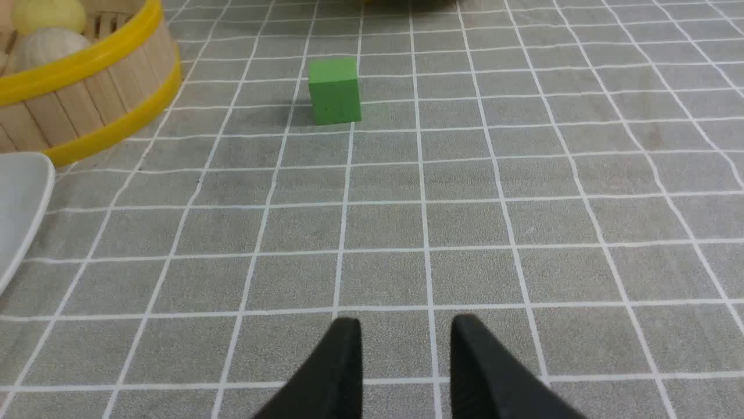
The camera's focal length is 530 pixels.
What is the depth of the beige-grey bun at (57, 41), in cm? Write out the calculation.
Physical span ≈ 4.7 cm
Edges: (17, 56), (80, 33)
Span in the image = sqrt((80 - 17)^2 + (56 - 33)^2) = 67 px
Distance = focal length * physical span / span in the image = 530 * 4.7 / 67 = 37.2 cm
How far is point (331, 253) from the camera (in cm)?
29.9
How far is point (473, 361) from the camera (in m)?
0.09
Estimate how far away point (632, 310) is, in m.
0.26
